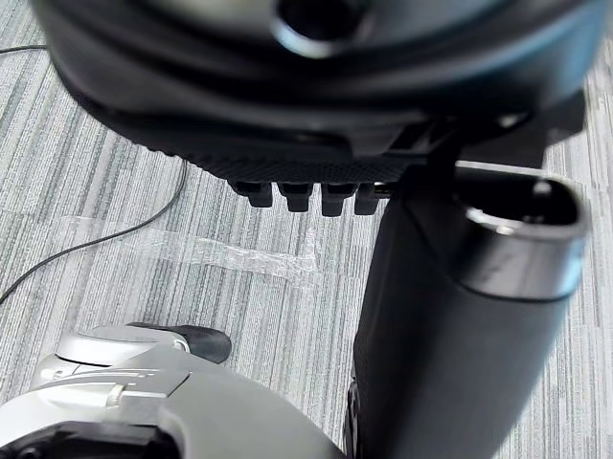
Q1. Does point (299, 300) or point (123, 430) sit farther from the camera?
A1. point (299, 300)

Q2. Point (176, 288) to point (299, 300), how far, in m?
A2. 0.248 metres

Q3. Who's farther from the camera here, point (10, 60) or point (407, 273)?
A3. point (10, 60)

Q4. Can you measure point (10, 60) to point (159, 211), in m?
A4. 0.437 metres

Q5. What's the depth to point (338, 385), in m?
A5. 0.618 metres

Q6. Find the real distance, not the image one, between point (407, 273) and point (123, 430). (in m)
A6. 0.125 metres

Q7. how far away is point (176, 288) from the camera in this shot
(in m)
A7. 0.563 metres

